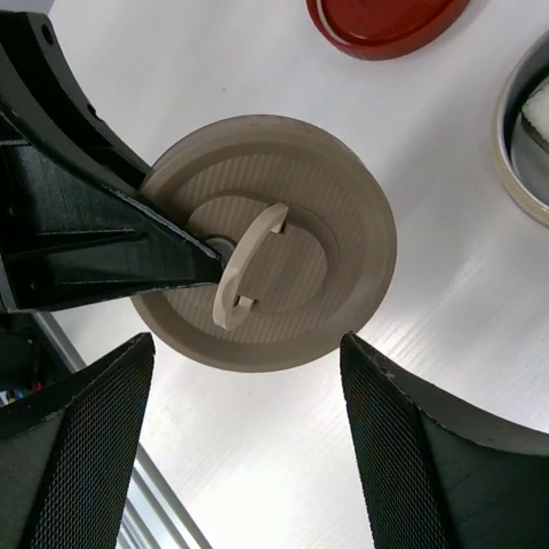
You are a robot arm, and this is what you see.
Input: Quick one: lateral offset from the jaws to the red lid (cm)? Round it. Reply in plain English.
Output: Maybe 8 centimeters to the right.
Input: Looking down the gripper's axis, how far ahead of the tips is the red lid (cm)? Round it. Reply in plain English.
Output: 24 centimeters ahead.
